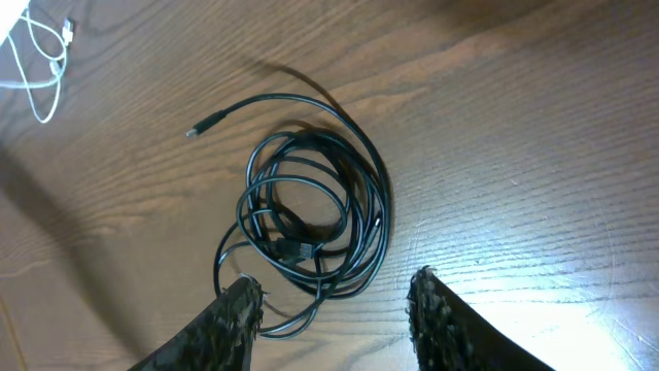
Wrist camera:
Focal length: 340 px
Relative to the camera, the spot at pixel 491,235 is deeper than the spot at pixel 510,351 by 177 mm.
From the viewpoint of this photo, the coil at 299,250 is 289 mm away.
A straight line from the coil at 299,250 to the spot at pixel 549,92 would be 215 mm long.
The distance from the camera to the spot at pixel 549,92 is 202 mm.
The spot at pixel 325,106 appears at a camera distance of 269 mm.
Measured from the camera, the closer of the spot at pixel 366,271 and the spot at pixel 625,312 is the spot at pixel 625,312.
